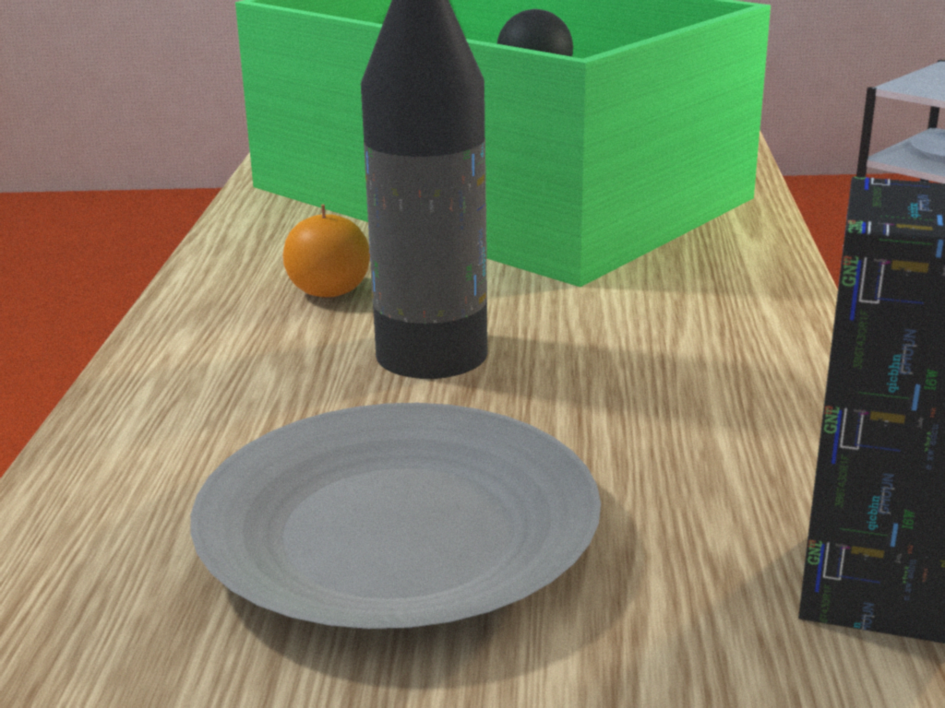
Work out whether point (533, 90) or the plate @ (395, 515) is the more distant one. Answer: Point (533, 90).
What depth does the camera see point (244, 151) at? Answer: 384.2 cm.
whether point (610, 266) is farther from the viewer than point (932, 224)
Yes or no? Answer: Yes.
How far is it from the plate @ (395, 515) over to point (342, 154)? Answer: 48.8 cm.
